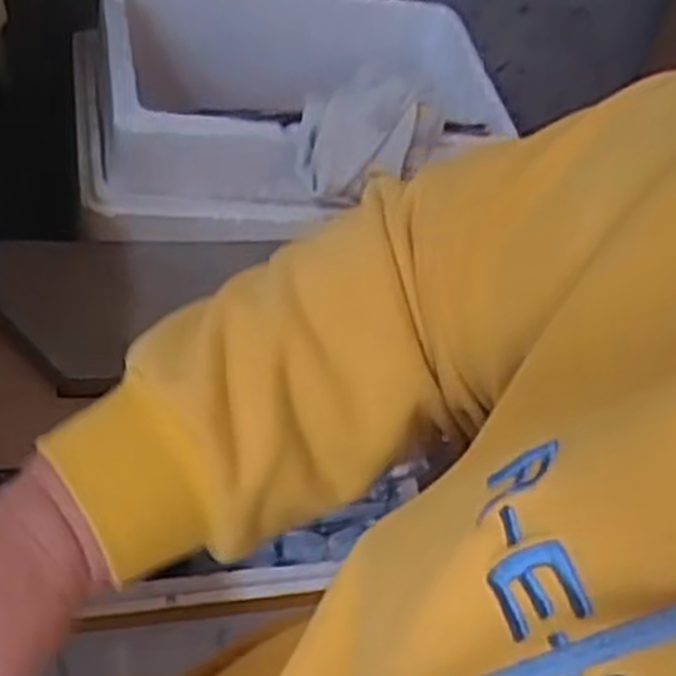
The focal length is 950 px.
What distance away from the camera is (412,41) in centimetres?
114.6

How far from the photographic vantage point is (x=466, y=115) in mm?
1003

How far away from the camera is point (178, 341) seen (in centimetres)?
38.0

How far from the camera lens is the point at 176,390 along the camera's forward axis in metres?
0.36

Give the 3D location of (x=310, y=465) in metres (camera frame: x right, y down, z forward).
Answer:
(-0.012, 0.051, 0.381)

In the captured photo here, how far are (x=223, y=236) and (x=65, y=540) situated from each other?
663 millimetres

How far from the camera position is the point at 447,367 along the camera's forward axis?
1.233 feet

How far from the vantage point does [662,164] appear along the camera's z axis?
0.902 feet

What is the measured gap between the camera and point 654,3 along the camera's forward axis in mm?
1253

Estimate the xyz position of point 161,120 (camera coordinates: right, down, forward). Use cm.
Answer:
(-16.9, -20.6, 90.7)

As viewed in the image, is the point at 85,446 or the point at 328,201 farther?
the point at 328,201

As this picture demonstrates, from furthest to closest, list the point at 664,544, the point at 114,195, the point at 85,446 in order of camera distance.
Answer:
the point at 114,195, the point at 85,446, the point at 664,544

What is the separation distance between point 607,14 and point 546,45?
7.9 cm

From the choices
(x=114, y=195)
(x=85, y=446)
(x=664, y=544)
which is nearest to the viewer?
(x=664, y=544)

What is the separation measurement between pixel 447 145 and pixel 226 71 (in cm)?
29.2

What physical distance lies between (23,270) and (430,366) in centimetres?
60.5

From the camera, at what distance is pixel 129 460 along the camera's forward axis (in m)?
0.36

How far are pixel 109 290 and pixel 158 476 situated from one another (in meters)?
0.59

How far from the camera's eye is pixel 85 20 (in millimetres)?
1168

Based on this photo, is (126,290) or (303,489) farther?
(126,290)

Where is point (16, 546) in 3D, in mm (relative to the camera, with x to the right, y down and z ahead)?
(-118, 76, 336)

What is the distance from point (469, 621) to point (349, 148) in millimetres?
781

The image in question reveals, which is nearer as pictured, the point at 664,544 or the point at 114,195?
the point at 664,544
